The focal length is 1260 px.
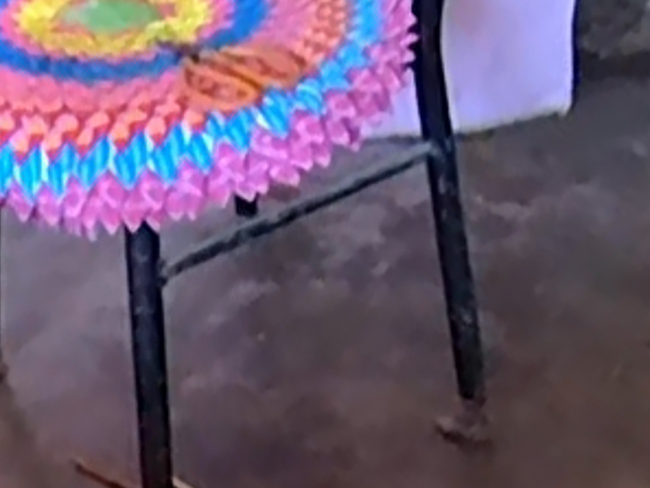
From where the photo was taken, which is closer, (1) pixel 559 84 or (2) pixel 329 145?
(2) pixel 329 145

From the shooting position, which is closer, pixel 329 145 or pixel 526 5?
pixel 329 145

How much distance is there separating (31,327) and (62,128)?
47.0 cm

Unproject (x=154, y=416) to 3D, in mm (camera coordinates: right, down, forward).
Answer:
(-124, 126, 902)

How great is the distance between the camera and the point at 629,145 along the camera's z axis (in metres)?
1.43

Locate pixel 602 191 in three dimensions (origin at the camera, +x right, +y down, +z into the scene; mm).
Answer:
(294, -55, 1365)

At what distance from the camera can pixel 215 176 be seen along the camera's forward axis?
805mm

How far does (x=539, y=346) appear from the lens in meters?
1.19

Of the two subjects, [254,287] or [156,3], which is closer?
[156,3]

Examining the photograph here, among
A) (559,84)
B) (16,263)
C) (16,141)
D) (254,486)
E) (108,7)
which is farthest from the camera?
(559,84)

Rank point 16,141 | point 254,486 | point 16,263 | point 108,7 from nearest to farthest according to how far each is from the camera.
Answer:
point 16,141, point 108,7, point 254,486, point 16,263

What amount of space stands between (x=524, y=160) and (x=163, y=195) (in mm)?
724

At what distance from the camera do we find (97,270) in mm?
1258

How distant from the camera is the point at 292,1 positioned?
93.0cm

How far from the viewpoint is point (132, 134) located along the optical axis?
2.609ft

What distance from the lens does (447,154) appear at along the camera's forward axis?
959 mm

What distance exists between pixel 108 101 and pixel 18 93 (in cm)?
6.0

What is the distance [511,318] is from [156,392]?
43.3 centimetres

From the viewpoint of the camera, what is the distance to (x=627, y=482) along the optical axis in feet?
3.39

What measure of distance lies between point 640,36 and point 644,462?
75.9 centimetres

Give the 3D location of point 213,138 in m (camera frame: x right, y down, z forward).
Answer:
(-0.071, -0.067, 0.797)

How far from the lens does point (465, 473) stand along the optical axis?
1.07m

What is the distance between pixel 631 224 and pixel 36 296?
606mm
